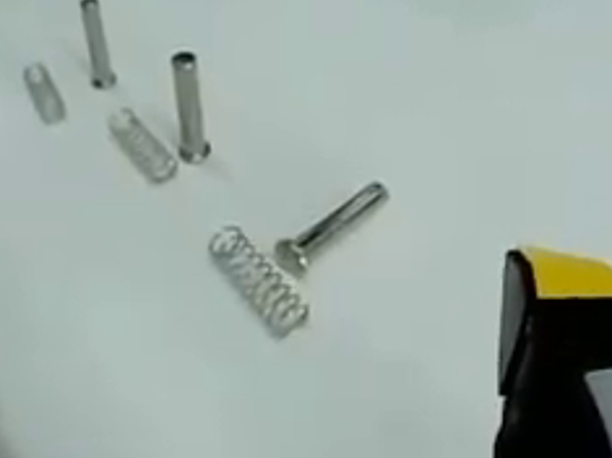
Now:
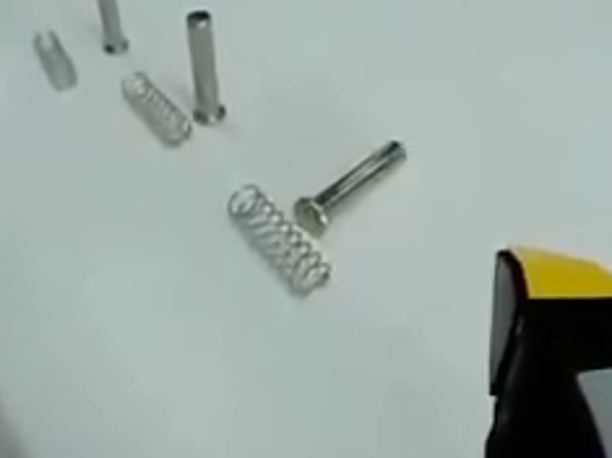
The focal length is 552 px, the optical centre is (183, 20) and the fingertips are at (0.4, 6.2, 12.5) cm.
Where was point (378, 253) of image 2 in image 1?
[360, 293]
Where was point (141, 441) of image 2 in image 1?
out of view
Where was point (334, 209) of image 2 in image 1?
[315, 251]
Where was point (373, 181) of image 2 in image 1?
[354, 223]
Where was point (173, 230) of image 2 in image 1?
[156, 270]
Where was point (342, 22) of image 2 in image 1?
[329, 59]
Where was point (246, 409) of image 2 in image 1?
[225, 444]
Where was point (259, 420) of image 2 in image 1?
[238, 454]
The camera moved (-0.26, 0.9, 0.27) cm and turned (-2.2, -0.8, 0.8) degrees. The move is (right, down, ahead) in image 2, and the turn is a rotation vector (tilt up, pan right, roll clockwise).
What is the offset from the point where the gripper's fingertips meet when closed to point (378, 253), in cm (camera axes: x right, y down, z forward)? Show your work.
Same point in image 1: (360, 293)
Lens distortion: too large to triangulate
Depth ≈ 18.6 cm
Right of the camera ≈ 7.4 cm
Down from the camera ≈ 8.8 cm
Offset = (right, down, depth) − fingertips = (7.4, 8.8, 18.6) − (0.4, 6.2, 12.5) = (7.0, 2.6, 6.1) cm
Between the fingers? no
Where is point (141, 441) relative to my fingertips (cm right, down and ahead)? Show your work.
Same point in image 1: out of view, so can't triangulate
Depth ≈ 13.2 cm
Right of the camera ≈ -1.3 cm
Down from the camera ≈ 12.8 cm
Offset = (right, down, depth) − fingertips = (-1.3, 12.8, 13.2) − (0.4, 6.2, 12.5) = (-1.7, 6.6, 0.7) cm
Between the fingers? no
